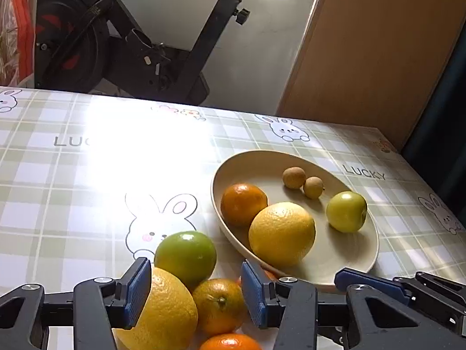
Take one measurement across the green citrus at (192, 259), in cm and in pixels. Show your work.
Real size ≈ 4.4 cm
Edges: (163, 240), (212, 272)
Size in the image = √((212 - 163)² + (272 - 240)²) = 59 px
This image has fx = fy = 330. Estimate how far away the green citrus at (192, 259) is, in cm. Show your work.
Depth = focal length × real size / size in the image = 330 × 4.4 / 59 = 24.6 cm
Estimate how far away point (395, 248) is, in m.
0.349
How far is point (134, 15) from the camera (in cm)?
125.3
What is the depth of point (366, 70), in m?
0.593
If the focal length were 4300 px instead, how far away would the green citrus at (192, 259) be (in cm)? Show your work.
Depth = focal length × real size / size in the image = 4300 × 4.4 / 59 = 320.7 cm
